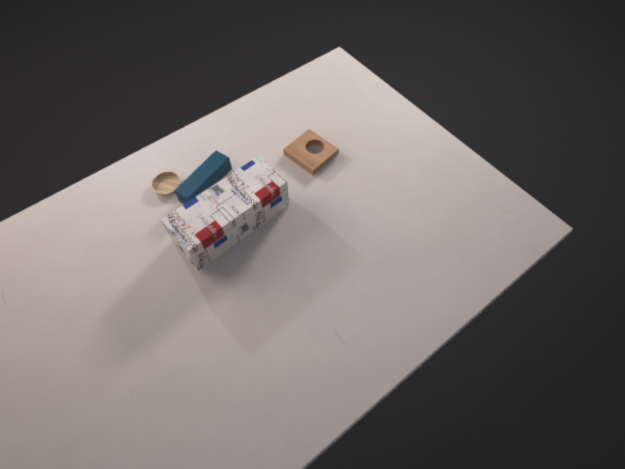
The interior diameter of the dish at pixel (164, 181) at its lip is 0.048 m.
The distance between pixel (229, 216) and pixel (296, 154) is 0.199 m.
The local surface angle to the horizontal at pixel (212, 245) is 90°.
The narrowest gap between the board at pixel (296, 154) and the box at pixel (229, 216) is 0.068 m.
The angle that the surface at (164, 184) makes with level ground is 0°.
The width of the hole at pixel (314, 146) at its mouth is 0.035 m.
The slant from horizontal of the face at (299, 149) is 0°.
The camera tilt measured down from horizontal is 59°.
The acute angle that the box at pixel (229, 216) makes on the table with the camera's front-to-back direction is 48°.
